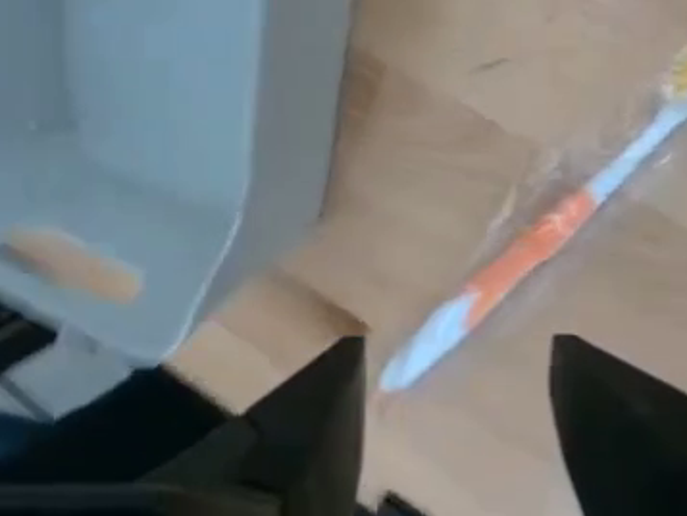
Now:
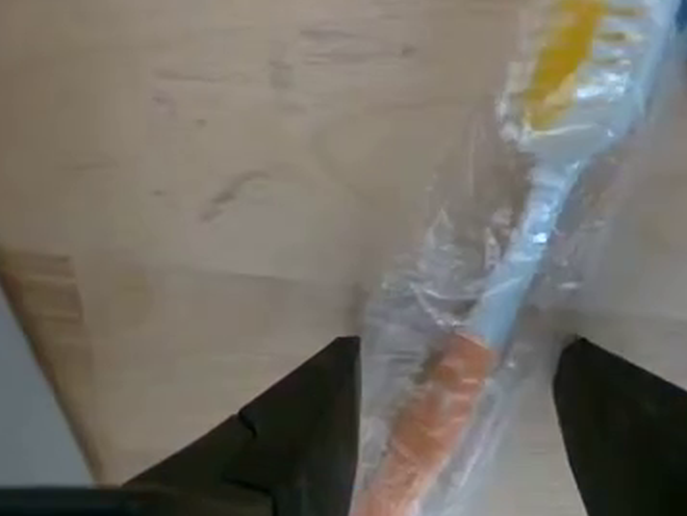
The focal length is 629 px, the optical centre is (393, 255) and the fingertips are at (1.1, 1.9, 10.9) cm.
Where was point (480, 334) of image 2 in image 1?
[590, 193]
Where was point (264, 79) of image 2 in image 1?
[543, 12]
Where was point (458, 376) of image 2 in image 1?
[571, 212]
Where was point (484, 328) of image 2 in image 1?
[594, 190]
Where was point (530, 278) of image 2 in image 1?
[628, 170]
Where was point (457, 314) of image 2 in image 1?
[581, 176]
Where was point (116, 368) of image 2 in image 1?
[374, 139]
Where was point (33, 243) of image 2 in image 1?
[373, 49]
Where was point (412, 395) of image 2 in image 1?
[538, 217]
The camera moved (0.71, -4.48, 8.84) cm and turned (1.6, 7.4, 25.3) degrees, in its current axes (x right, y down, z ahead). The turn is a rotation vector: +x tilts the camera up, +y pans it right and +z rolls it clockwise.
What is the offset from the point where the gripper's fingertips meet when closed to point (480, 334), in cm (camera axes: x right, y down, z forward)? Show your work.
In image 1: (590, 193)
Lens distortion: small
With the camera's turn undone = (590, 193) rotated by (-1.6, -7.4, -25.3) degrees = (466, 153)
Disparity in y = 153 − 334 = -181 px
Pixels from centre = 153 − 255 = -102 px
Depth = (focal length × move down − pixels from centre × move ahead) / disparity = (629 × (-4.48) − (-102) × 8.84) / (-181) = (-2817.92 − (-901.68)) / (-181) = -1916.24 / (-181) = 10.6 cm
Right of the camera = (x − centre x) × depth / focal length = (480 − 393) × 10.6 / 629 = 1.5 cm
Down from the camera = (y − centre y) × depth / focal length = (334 − 255) × 10.6 / 629 = 1.3 cm
Offset = (right, down, depth) − fingertips = (1.5, 1.3, 10.6) − (1.1, 1.9, 10.9) = (0.4, -0.6, -0.3) cm
Between the fingers? yes
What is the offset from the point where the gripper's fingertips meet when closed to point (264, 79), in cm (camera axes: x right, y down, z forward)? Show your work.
In image 1: (543, 12)
Lens distortion: small
With the camera's turn undone = (543, 12) rotated by (-1.6, -7.4, -25.3) degrees = (350, 12)
Disparity in x = 350 − 264 = 86 px
Pixels from centre = 350 − 393 = -43 px
Depth = (focal length × move right − pixels from centre × move ahead) / disparity = (629 × 0.71 − (-43) × 8.84) / 86 = (446.59 − (-380.12)) / 86 = 826.71 / 86 = 9.6 cm
Right of the camera = (x − centre x) × depth / focal length = (264 − 393) × 9.6 / 629 = -2.0 cm
Down from the camera = (y − centre y) × depth / focal length = (79 − 255) × 9.6 / 629 = -2.7 cm
Offset = (right, down, depth) − fingertips = (-2.0, -2.7, 9.6) − (1.1, 1.9, 10.9) = (-3.1, -4.6, -1.3) cm
Between the fingers? no
